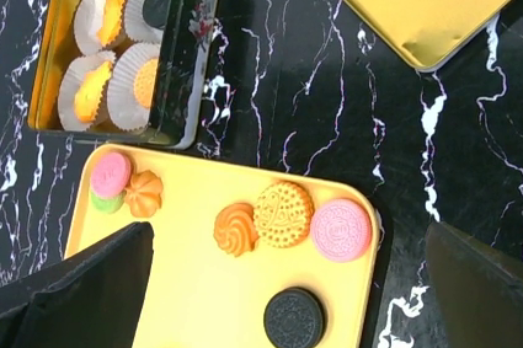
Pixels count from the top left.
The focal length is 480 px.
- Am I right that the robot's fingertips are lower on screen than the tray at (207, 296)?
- no
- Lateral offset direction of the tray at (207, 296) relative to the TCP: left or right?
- left
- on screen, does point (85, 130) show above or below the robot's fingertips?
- above
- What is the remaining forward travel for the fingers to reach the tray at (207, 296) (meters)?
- 0.092 m
